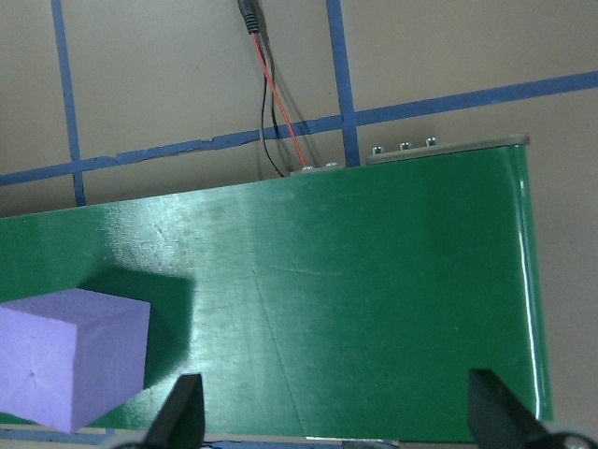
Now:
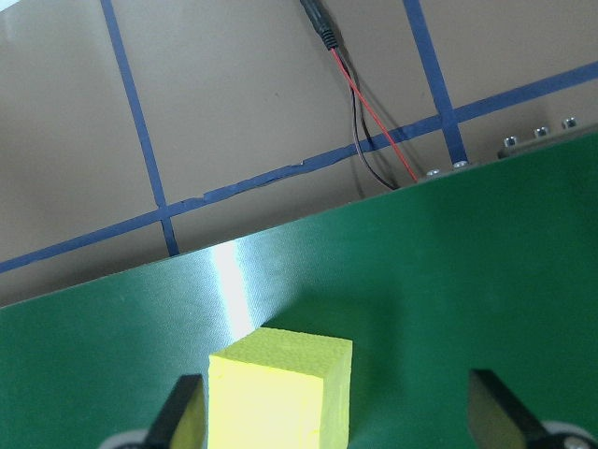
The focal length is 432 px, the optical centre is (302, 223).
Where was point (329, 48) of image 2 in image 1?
[250, 32]
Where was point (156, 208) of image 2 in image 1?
[70, 160]
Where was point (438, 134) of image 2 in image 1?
[337, 133]
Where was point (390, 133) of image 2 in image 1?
[293, 125]
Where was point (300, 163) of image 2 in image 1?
[210, 139]
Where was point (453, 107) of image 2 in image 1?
[355, 110]
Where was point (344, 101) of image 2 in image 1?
[258, 86]
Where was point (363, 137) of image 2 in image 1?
[269, 125]
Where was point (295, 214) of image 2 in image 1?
[198, 188]
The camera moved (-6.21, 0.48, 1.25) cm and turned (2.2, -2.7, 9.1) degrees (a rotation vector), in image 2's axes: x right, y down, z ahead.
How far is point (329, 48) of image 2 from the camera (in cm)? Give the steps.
Match in image 1: (250, 32)
Lens distortion: small
Without the rotation = (250, 32) rotated by (-2.2, 2.7, -9.1) degrees = (244, 61)
Shift in x = 244 − 329 = -85 px
Pixels from centre = 244 − 302 = -58 px
Depth = (focal length × move right − pixels from centre × move ahead) / shift = (432 × (-6.21) − (-58) × 1.25) / (-85) = (-2682.72 − (-72.5)) / (-85) = -2610.22 / (-85) = 30.7 cm
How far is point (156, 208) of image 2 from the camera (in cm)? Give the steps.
Match in image 1: (70, 160)
Lens distortion: small
Without the rotation = (70, 160) rotated by (-2.2, 2.7, -9.1) degrees = (91, 213)
Shift in x = 91 − 156 = -65 px
Pixels from centre = 91 − 302 = -211 px
Depth = (focal length × move right − pixels from centre × move ahead) / shift = (432 × (-6.21) − (-211) × 1.25) / (-65) = (-2682.72 − (-263.75)) / (-65) = -2418.97 / (-65) = 37.2 cm
